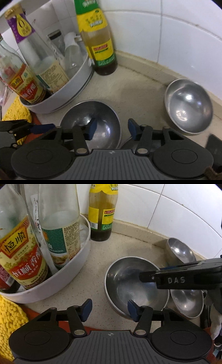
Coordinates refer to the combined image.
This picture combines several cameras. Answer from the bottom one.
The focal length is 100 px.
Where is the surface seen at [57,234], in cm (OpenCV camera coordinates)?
(-6.6, -5.4, 10.9)

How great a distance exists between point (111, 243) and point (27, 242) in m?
0.21

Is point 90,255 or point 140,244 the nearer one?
point 90,255

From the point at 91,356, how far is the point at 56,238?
0.13 meters

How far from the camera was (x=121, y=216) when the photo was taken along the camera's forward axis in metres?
0.24

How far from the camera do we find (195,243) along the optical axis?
244 millimetres

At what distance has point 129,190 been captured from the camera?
177mm

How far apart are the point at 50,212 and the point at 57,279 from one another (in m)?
0.09

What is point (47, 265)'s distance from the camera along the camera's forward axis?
138 millimetres

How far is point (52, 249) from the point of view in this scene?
0.423ft

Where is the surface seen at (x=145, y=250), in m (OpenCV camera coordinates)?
(0.095, -0.074, 0.272)

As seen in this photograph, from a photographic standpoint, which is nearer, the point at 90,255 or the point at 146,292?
the point at 146,292

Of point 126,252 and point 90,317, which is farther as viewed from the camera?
point 126,252

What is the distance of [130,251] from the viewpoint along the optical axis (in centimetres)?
25.8

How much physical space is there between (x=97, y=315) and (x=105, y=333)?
111 millimetres

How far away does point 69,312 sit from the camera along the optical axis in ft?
0.28

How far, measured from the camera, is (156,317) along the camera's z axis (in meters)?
0.09
